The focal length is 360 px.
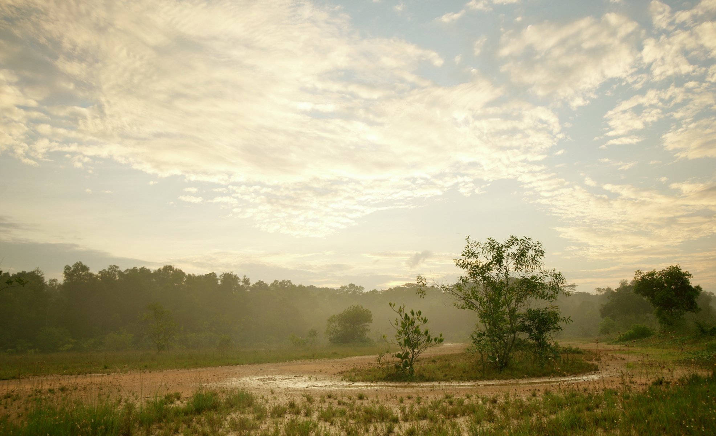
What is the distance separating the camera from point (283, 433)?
7.80 meters

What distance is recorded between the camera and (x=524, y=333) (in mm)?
19594

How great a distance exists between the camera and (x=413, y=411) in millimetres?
9617

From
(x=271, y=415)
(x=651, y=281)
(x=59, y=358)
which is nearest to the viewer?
(x=271, y=415)

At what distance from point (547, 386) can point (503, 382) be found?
7.42 feet

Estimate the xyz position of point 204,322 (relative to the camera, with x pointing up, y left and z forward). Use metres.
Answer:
(-18.20, 26.66, 63.28)

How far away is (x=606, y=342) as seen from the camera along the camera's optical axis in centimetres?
4100

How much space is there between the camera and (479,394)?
487 inches

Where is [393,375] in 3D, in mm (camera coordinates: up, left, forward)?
(-7707, -1716, 17828)

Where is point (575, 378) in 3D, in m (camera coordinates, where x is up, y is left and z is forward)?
(-6.99, -9.50, 15.91)

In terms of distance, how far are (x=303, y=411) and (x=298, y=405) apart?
0.64 m

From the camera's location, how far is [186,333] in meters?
59.3

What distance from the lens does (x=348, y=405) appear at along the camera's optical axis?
10953 millimetres

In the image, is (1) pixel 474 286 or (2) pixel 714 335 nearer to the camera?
(1) pixel 474 286

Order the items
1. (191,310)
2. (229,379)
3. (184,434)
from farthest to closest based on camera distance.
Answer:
(191,310)
(229,379)
(184,434)

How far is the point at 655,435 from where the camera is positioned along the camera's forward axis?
6.39 metres

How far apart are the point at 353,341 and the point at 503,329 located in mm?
39852

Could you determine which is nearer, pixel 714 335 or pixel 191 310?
pixel 714 335

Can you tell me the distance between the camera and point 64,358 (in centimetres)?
2998

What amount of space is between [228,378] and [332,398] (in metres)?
8.84

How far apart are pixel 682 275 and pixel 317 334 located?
46060mm

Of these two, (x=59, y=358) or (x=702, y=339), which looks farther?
(x=59, y=358)

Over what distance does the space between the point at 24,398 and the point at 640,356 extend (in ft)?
99.4
